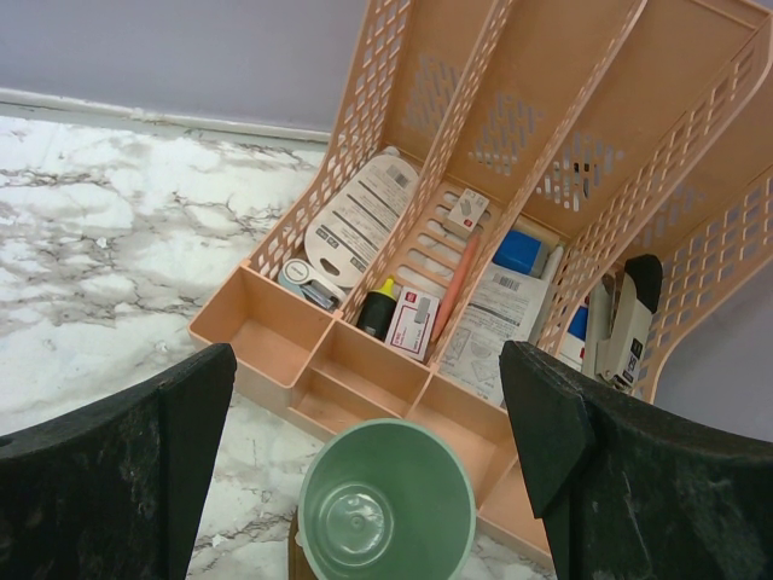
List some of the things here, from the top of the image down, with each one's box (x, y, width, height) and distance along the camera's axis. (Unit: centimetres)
white blister package: [304, 153, 114, 136], 46.0 cm
small white box: [443, 188, 46, 51], 50.7 cm
orange pen: [430, 232, 51, 110], 45.6 cm
white blister package: [441, 263, 107, 143], 46.1 cm
small white box: [385, 288, 55, 73], 43.1 cm
green plastic cup: [298, 419, 178, 161], 34.4 cm

